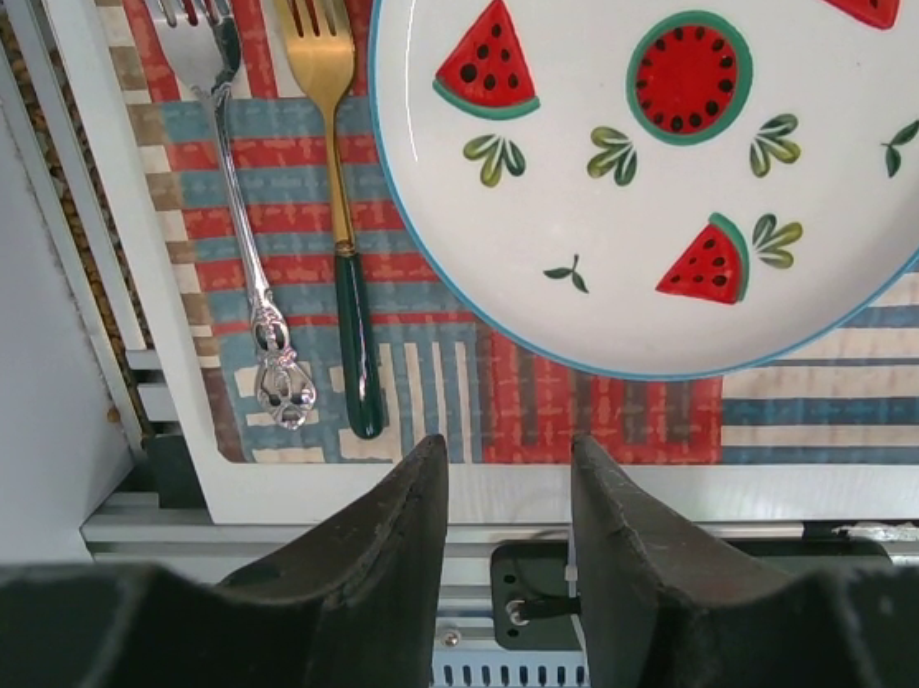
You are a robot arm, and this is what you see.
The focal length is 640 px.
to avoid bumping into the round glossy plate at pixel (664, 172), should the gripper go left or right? left
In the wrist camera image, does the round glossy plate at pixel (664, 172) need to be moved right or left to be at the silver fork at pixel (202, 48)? left
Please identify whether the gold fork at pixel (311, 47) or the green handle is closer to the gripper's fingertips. green handle
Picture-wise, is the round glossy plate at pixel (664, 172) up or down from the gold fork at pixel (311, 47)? down
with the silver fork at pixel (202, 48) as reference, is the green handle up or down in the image down
